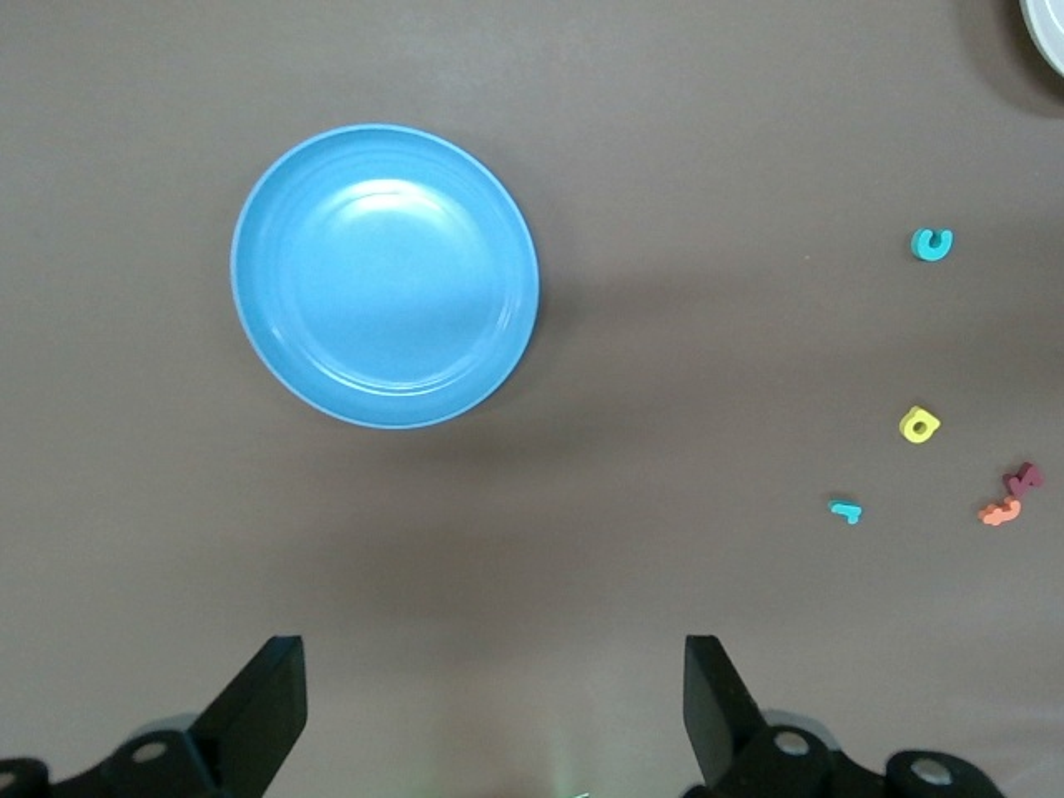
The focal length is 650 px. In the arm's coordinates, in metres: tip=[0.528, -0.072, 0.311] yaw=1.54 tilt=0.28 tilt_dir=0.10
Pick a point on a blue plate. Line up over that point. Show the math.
Blue plate: at (386, 278)
Spot straight below the gripper: (504, 340)
Error right in the picture: about -0.078 m
Error up in the picture: about 0.043 m
Picture right, in the arm's axes = (cos(yaw), sin(yaw)) = (cos(1.54), sin(1.54)) = (0.031, 1.000)
Picture up, in the arm's axes = (-sin(yaw), cos(yaw)) = (-1.000, 0.031)
Move = error right * picture right + error up * picture up = -0.078 * (0.031, 1.000) + 0.043 * (-1.000, 0.031) = (-0.045, -0.077) m
New position = tip + move = (0.528, -0.072) + (-0.045, -0.077) = (0.483, -0.149) m
Length of the move = sqrt((-0.045)^2 + (-0.077)^2) = 0.089 m
Lined up already (within 0.02 m)? 0.089 >= 0.02, so no
